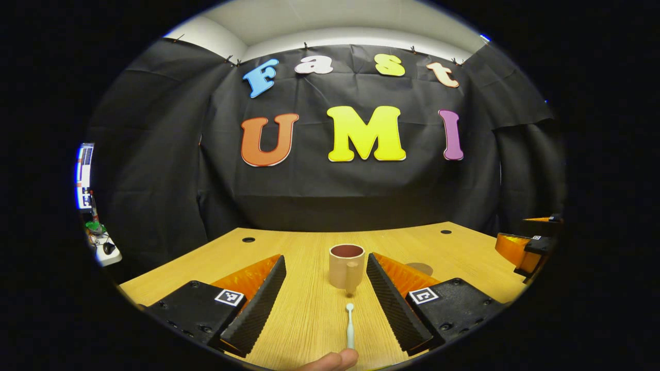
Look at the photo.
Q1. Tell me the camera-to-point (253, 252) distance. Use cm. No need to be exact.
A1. About 43cm.

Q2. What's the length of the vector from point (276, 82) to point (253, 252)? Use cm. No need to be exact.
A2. About 93cm.

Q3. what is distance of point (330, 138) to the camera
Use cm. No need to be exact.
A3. About 68cm.

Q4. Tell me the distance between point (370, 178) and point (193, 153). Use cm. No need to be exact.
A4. About 85cm.

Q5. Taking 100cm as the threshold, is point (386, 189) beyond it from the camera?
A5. No.

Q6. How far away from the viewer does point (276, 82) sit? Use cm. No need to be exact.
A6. About 69cm.

